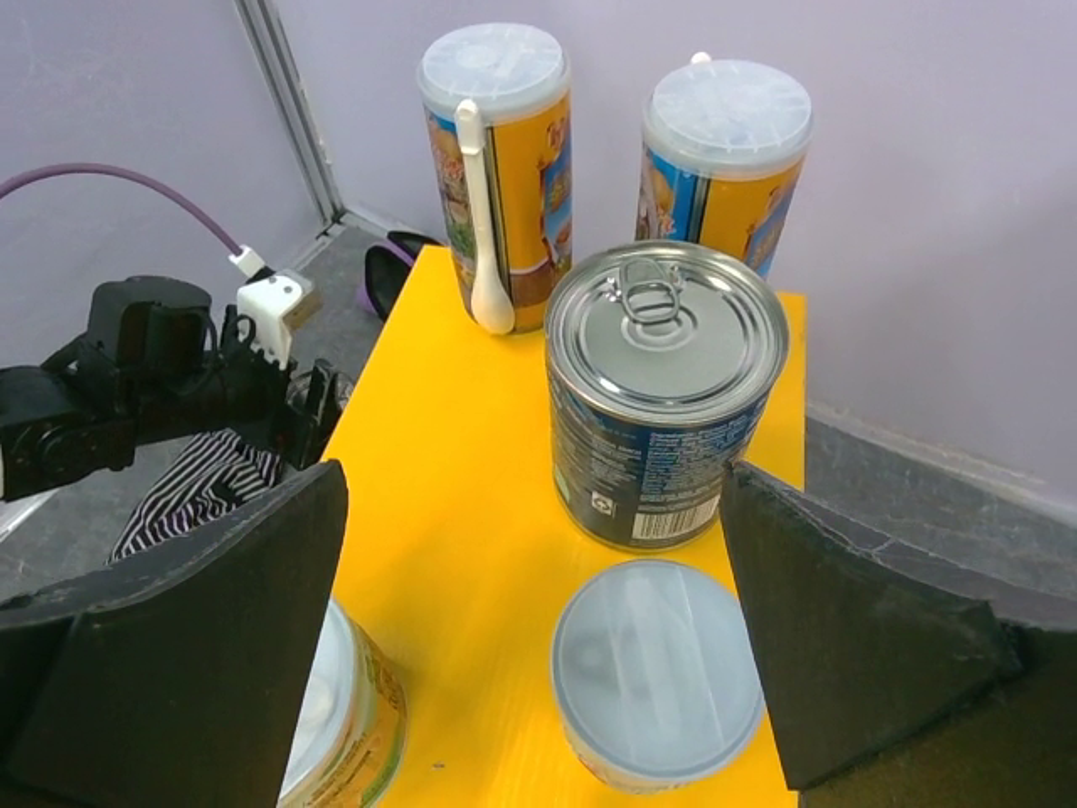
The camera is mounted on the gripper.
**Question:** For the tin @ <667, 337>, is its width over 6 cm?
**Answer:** yes

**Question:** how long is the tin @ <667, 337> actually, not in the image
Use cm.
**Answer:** 12.9

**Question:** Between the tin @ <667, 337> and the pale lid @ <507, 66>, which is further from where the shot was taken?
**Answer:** pale lid

